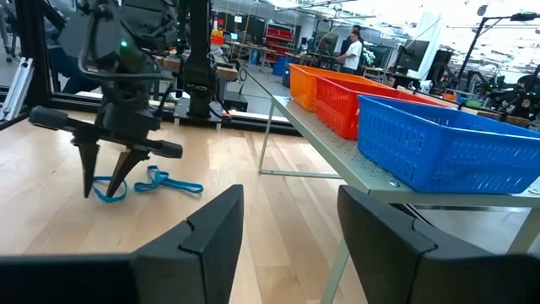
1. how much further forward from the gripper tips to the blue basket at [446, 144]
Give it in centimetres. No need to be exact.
9
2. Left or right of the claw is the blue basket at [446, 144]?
right
